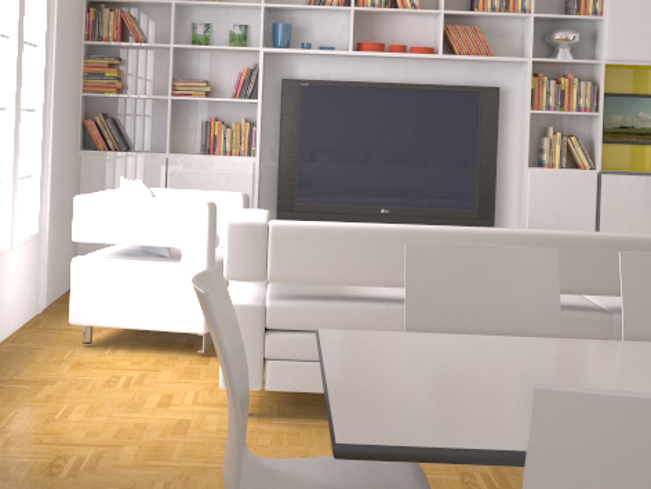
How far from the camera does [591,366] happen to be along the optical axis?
9.97 ft

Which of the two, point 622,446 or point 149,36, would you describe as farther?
point 149,36

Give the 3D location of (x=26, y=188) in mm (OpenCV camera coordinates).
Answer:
(-1852, -345, 7518)

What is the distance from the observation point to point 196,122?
9315mm

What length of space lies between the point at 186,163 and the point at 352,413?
266 inches

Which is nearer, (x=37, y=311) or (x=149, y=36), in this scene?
(x=37, y=311)

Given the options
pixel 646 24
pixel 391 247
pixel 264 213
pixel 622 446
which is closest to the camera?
pixel 622 446

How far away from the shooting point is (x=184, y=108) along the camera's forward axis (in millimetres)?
9301

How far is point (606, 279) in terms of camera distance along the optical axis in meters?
5.36

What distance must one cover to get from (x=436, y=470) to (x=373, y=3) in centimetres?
506

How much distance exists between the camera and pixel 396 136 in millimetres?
9292

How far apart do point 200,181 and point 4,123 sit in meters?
2.43

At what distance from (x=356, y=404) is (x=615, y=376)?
0.74 metres

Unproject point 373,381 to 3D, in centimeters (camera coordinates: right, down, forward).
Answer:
(10, 30, 274)

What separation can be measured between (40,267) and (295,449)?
11.3 feet

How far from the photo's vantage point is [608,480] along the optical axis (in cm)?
182

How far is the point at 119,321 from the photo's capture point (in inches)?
264

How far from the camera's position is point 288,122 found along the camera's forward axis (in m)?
9.25

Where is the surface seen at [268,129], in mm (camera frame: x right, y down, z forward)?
(-440, -884, 9339)

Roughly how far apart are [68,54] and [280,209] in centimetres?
202

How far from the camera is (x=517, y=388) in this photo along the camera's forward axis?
9.00ft

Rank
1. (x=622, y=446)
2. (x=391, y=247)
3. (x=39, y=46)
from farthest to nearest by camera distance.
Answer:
1. (x=39, y=46)
2. (x=391, y=247)
3. (x=622, y=446)

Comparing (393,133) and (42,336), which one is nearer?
(42,336)
